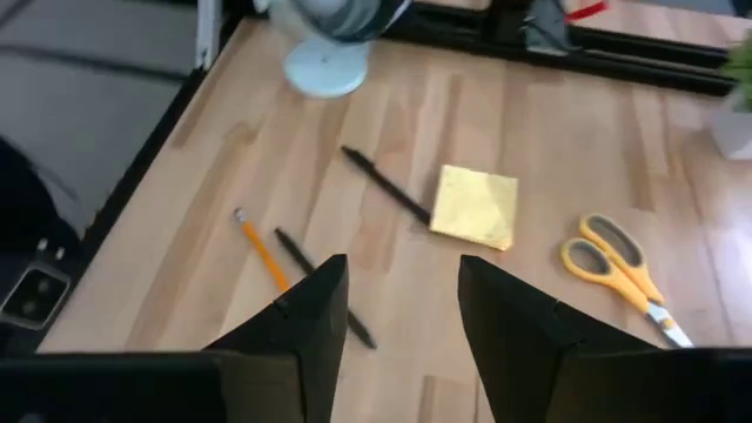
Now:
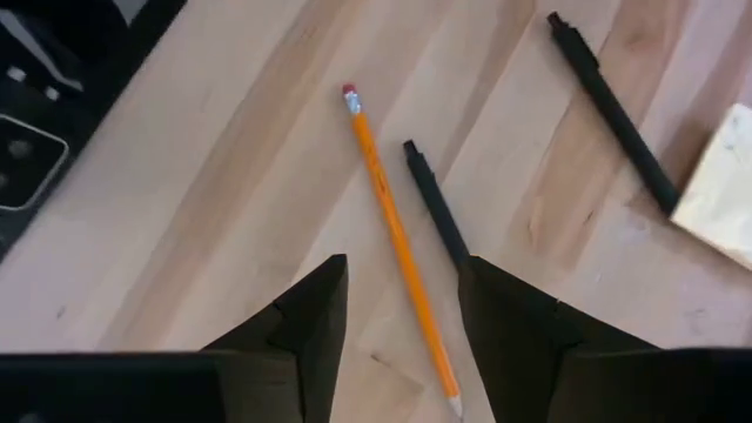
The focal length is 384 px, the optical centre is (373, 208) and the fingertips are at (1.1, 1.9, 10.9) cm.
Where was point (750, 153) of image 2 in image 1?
[458, 185]
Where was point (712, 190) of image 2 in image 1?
[445, 207]
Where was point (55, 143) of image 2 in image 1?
[61, 283]
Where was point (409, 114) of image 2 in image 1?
[275, 214]
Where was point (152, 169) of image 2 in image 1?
[123, 285]
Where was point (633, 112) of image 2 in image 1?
[401, 182]
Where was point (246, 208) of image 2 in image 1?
[186, 290]
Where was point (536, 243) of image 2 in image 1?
[365, 262]
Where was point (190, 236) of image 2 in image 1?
[153, 316]
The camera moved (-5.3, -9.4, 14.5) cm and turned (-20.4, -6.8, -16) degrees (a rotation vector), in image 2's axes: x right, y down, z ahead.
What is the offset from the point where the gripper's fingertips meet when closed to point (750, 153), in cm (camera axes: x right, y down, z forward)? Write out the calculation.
In image 1: (458, 185)
Lens distortion: small
Without the rotation = (458, 185) rotated by (20.4, 6.8, 16) degrees = (540, 72)
Disparity in x = 540 - 750 = -210 px
Pixels from centre = 540 - 373 = 167 px
Depth = (focal length · move right - pixels from centre · move ahead) / disparity = (384 · (-5.3) - 167 · 14.5) / (-210) = (-2035.2 - 2421.5) / (-210) = -4456.7 / (-210) = 21.2 cm
Right of the camera ≈ 21.1 cm
Down from the camera ≈ -3.0 cm
Offset = (right, down, depth) - fingertips = (21.1, -3.0, 21.2) - (1.1, 1.9, 10.9) = (20.0, -4.9, 10.3) cm
Would the fingertips close on that exact spot? no
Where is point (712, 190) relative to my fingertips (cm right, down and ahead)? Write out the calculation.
In image 1: (445, 207)
Lens distortion: small
Without the rotation = (445, 207) rotated by (20.4, 6.8, 16) degrees = (516, 93)
Disparity in x = 516 - 712 = -196 px
Pixels from centre = 516 - 373 = 143 px
Depth = (focal length · move right - pixels from centre · move ahead) / disparity = (384 · (-5.3) - 143 · 14.5) / (-196) = (-2035.2 - 2073.5) / (-196) = -4108.7 / (-196) = 21.0 cm
Right of the camera ≈ 18.8 cm
Down from the camera ≈ -0.9 cm
Offset = (right, down, depth) - fingertips = (18.8, -0.9, 21.0) - (1.1, 1.9, 10.9) = (17.7, -2.8, 10.1) cm
Would the fingertips close on that exact spot? no
